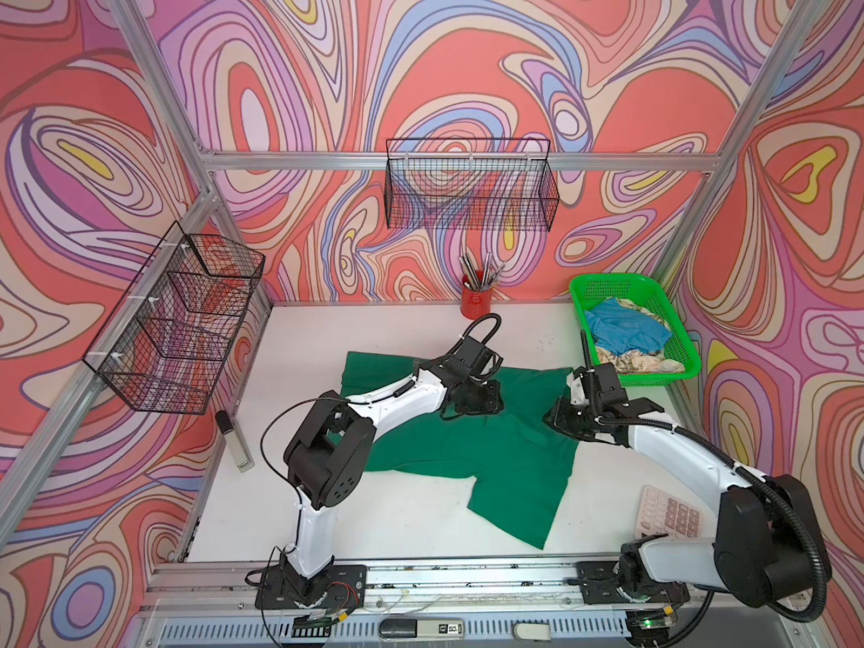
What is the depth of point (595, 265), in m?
1.188
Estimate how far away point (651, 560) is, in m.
0.629
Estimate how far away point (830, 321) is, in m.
0.675
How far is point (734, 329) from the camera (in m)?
0.902
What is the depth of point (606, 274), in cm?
120.9
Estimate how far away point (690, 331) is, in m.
1.053
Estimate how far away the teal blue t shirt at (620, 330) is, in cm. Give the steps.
Actual size ≈ 22.2 cm
Edge pixels: (584, 311), (657, 350)
Apparent size = sqrt((657 - 584)^2 + (350 - 311)^2) = 83 px
Focal length ≈ 400 px
Distance from the camera = focal length * actual size / apparent size = 400 * 22.2 / 83 = 107.0 cm
